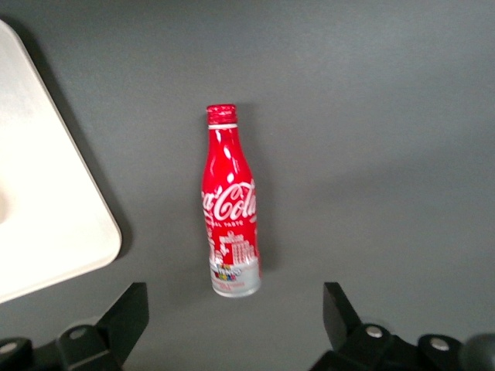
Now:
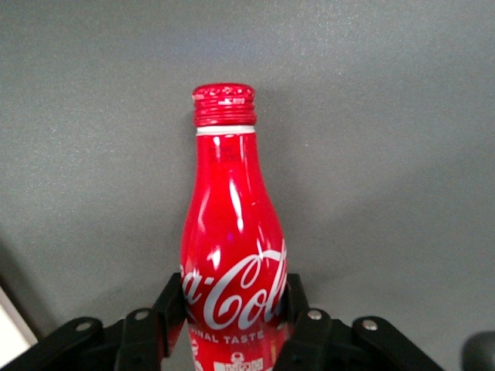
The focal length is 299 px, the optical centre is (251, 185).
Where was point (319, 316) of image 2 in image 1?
on the gripper
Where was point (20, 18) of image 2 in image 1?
[123, 59]
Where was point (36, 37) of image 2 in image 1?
[130, 69]
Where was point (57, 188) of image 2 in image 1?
[135, 148]
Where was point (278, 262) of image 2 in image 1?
[248, 189]
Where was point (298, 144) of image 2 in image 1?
[264, 131]
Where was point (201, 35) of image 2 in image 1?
[215, 72]
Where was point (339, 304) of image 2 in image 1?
[283, 220]
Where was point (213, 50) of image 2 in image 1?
[220, 80]
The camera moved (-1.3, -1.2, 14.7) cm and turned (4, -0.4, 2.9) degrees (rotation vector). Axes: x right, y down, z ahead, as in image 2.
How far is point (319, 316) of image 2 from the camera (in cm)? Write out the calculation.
In image 1: it moves with the camera, so can't triangulate
Depth: about 10.3 cm
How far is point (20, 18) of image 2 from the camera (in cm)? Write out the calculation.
In image 1: (123, 59)
Lens distortion: small
With the camera's turn undone = (123, 59) rotated by (-4, 0.4, -2.9) degrees = (123, 90)
Shift in x = 123 - 20 = 103 px
Pixels from centre = 123 - 251 = -128 px
Depth = (focal length * move right - pixels from centre * move ahead) / shift = (299 * (-1.3) - (-128) * 14.7) / 103 = (-388.7 - (-1881.6)) / 103 = 1492.9 / 103 = 14.5 cm
